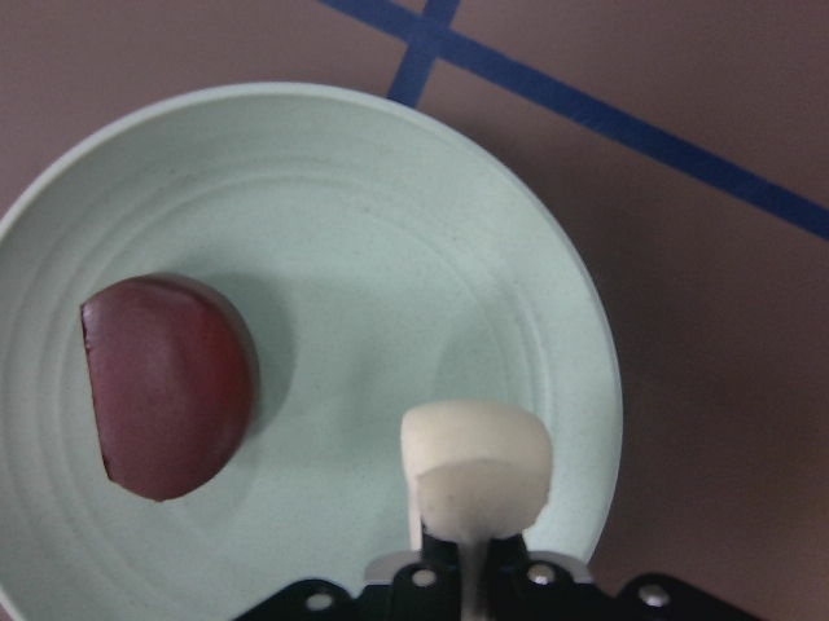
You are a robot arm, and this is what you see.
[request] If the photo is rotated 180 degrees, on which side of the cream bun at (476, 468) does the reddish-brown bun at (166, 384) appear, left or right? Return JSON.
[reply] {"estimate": "right"}
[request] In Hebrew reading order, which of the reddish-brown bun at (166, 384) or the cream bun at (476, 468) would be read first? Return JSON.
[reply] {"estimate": "the cream bun"}
